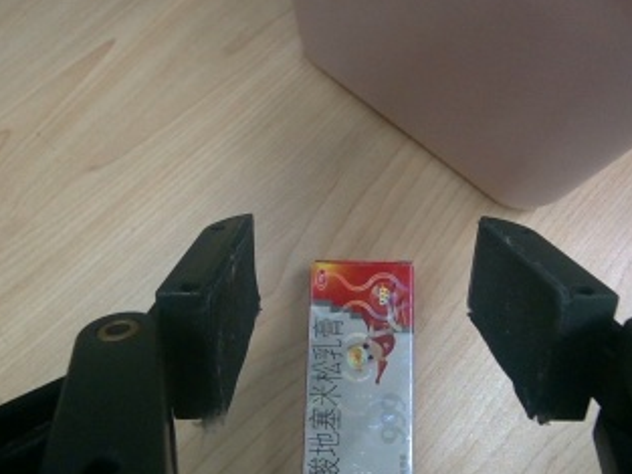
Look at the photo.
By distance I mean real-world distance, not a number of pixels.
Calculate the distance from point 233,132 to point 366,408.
approx 140mm
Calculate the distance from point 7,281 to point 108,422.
approx 192mm
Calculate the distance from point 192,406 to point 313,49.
approx 169mm
